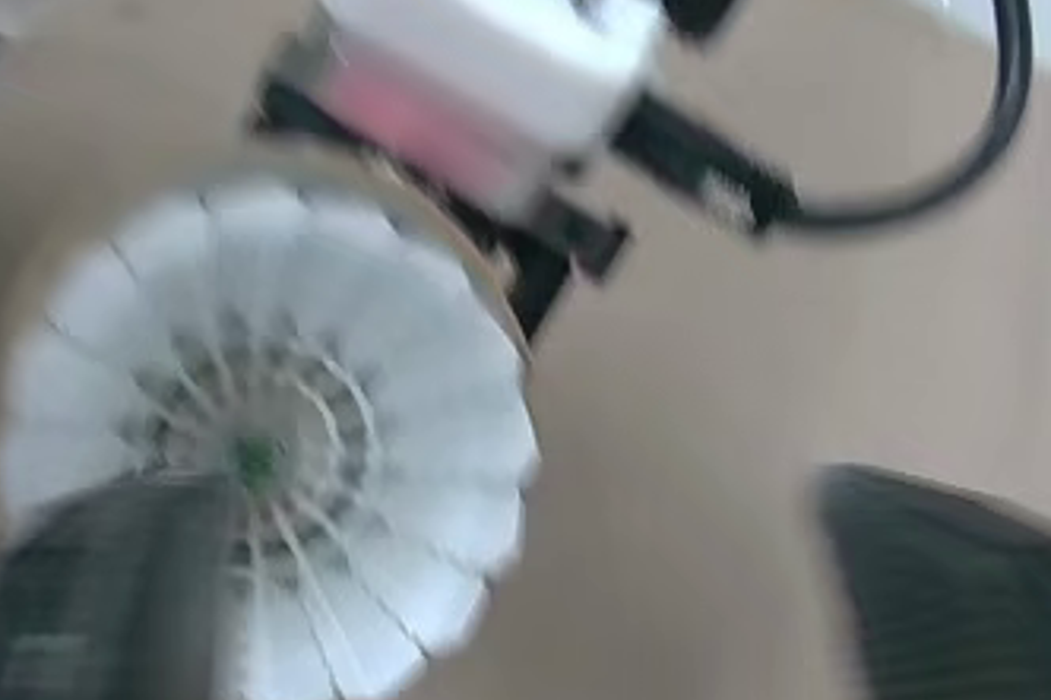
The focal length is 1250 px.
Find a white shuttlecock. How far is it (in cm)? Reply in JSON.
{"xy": [267, 330], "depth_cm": 16.2}
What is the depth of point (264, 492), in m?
0.167
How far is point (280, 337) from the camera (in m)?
0.162
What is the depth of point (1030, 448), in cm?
38.0
